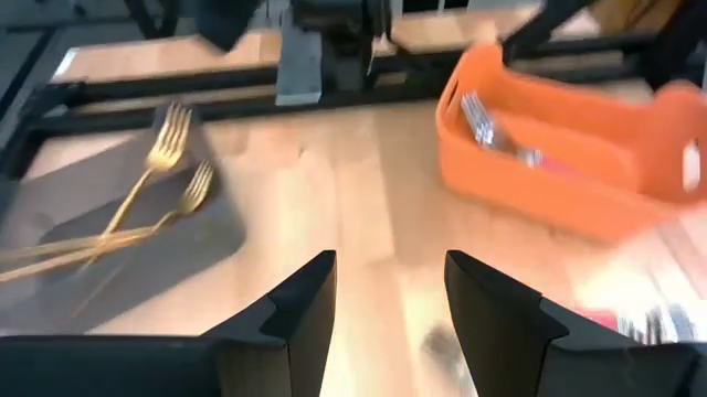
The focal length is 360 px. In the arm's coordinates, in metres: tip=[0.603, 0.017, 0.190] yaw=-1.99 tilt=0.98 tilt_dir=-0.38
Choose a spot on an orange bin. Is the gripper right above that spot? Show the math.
Orange bin: at (616, 141)
Spot straight below the gripper: (384, 378)
Error right in the picture ≈ 0.246 m
Error up in the picture ≈ 0.215 m
Picture right, in the arm's axes = (cos(yaw), sin(yaw)) = (cos(-1.99), sin(-1.99)) = (-0.407, -0.913)
Picture up, in the arm's axes = (-sin(yaw), cos(yaw)) = (0.913, -0.407)
Move = error right × picture right + error up × picture up = 0.246 × (-0.407, -0.913) + 0.215 × (0.913, -0.407) = (0.096, -0.312) m
Goal = tip + move = (0.603, 0.017) + (0.096, -0.312) = (0.699, -0.295) m
Length of the move = √(0.096² + (-0.312)²) = 0.326 m
Lined up (within 0.02 m)? 0.326 ≥ 0.02, so no
